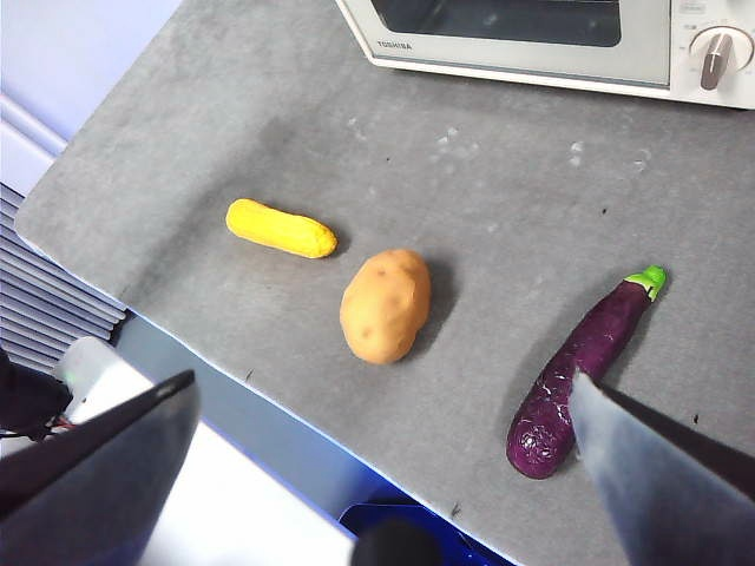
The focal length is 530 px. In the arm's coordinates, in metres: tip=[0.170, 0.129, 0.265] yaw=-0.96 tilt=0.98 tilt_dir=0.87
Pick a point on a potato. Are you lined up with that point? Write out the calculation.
Potato: pixel (383, 304)
Spot straight below the gripper: (525, 523)
Gap right in the image ≈ -0.074 m
Gap up in the image ≈ 0.141 m
Image right, in the arm's axes = (cos(yaw), sin(yaw)) = (cos(-0.96), sin(-0.96)) = (0.574, -0.819)
Image up, in the arm's axes = (-sin(yaw), cos(yaw)) = (0.819, 0.574)
Move = gap right × image right + gap up × image up = -0.074 × (0.574, -0.819) + 0.141 × (0.819, 0.574) = (0.073, 0.142) m
Target = tip + move = (0.170, 0.129) + (0.073, 0.142) = (0.243, 0.271) m
Length of the move = √(0.073² + 0.142²) = 0.160 m
Lined up (within 0.02 m)? 0.160 ≥ 0.02, so no
